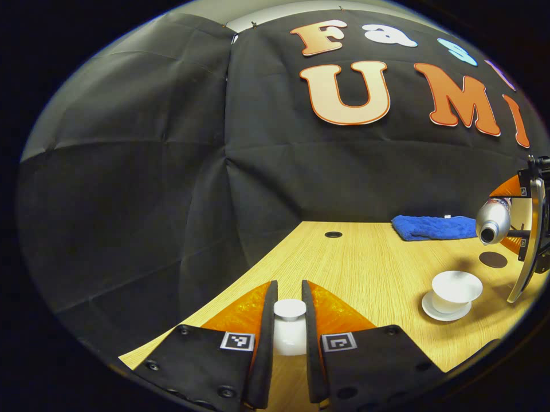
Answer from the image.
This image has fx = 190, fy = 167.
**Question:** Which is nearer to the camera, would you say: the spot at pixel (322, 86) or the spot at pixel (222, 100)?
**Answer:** spot at pixel (322, 86)

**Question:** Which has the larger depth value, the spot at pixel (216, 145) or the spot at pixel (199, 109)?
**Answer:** spot at pixel (216, 145)

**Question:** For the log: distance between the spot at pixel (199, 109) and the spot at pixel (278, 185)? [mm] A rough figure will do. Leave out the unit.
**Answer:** 425

